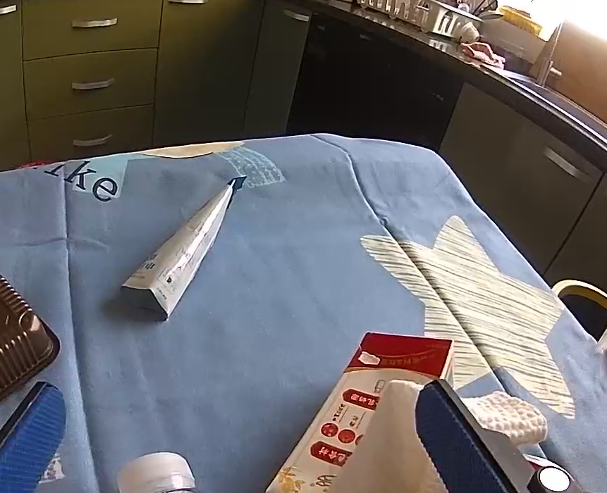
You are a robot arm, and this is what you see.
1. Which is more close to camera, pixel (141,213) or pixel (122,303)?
pixel (122,303)
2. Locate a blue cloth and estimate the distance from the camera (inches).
(239,355), 9.7 inches
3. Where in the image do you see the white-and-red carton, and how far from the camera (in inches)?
(351,410), 7.6 inches
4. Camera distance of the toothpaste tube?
10.5 inches
